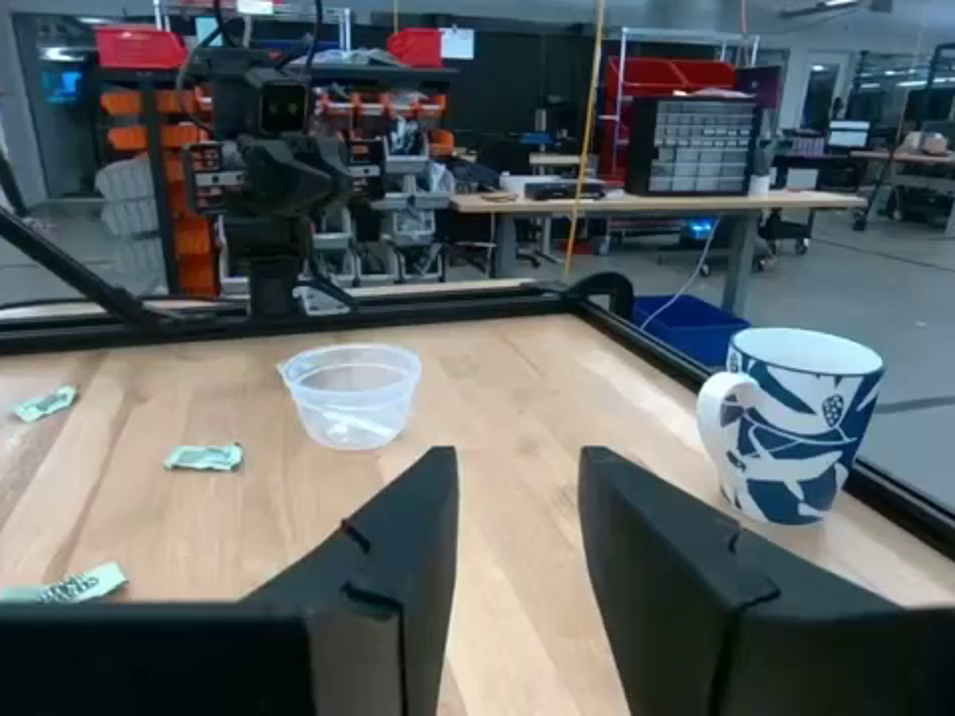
**Could you tell me the width of the cup at (788,404)?**
about 0.100 meters

**i need the depth for the cup at (788,404)**
about 0.363 meters

